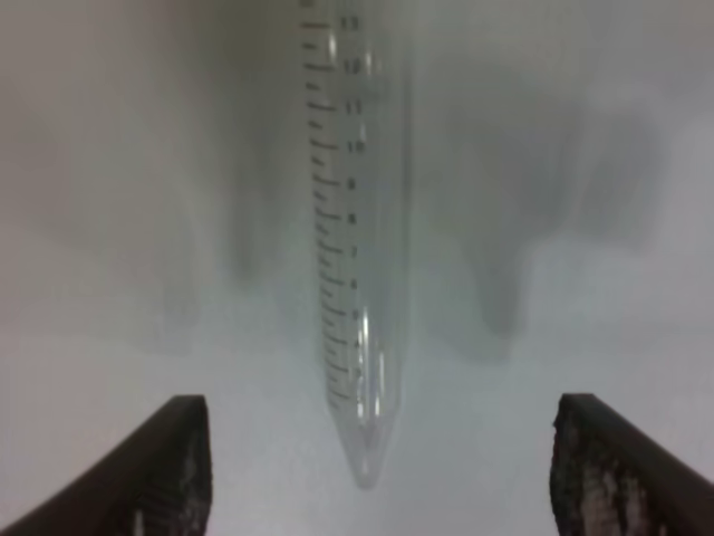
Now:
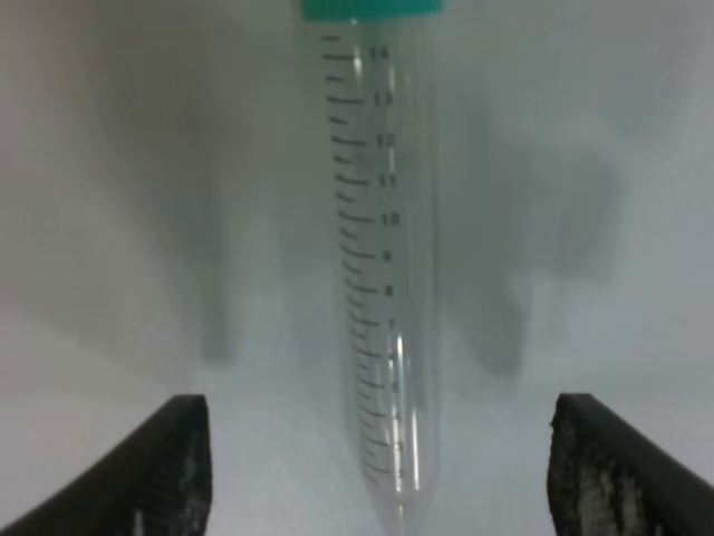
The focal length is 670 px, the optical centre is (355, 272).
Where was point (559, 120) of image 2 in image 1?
[535, 71]
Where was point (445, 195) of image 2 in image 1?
[423, 139]
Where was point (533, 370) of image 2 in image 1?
[500, 316]
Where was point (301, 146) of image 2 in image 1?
[288, 82]
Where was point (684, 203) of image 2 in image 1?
[655, 161]
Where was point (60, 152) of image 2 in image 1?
[66, 74]
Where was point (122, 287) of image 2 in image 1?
[117, 207]
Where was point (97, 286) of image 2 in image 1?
[94, 204]
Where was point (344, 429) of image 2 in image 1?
[317, 359]
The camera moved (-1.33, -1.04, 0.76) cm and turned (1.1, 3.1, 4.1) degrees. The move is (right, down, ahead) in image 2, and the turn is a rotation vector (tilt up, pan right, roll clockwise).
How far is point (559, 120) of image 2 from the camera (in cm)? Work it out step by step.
In image 1: (535, 71)
Lens distortion: small
Without the rotation = (535, 71) rotated by (-1.1, -3.1, -4.1) degrees = (482, 76)
Disparity in x = 482 − 559 = -77 px
Pixels from centre = 482 − 355 = 127 px
Depth = (focal length × move right − pixels from centre × move ahead) / disparity = (670 × (-1.33) − 127 × 0.76) / (-77) = (-891.1 − 96.52) / (-77) = -987.62 / (-77) = 12.8 cm
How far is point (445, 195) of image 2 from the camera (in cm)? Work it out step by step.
In image 1: (423, 139)
Lens distortion: small
Without the rotation = (423, 139) rotated by (-1.1, -3.1, -4.1) degrees = (377, 150)
Disparity in x = 377 − 445 = -68 px
Pixels from centre = 377 − 355 = 22 px
Depth = (focal length × move right − pixels from centre × move ahead) / disparity = (670 × (-1.33) − 22 × 0.76) / (-68) = (-891.1 − 16.72) / (-68) = -907.82 / (-68) = 13.4 cm
